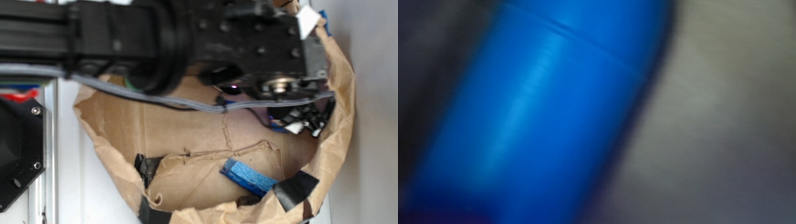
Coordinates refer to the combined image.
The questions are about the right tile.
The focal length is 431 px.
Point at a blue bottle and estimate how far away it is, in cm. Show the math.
Pixel: (558, 69)
Opposite edges: (503, 2), (647, 79)
Span in the image = sqrt((647 - 503)^2 + (79 - 2)^2) = 163 px
Physical span ≈ 3.3 cm
Distance from the camera = focal length * physical span / span in the image = 431 * 3.3 / 163 = 8.7 cm
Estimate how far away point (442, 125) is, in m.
0.086
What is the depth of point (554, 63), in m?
0.082
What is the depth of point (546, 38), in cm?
8.3
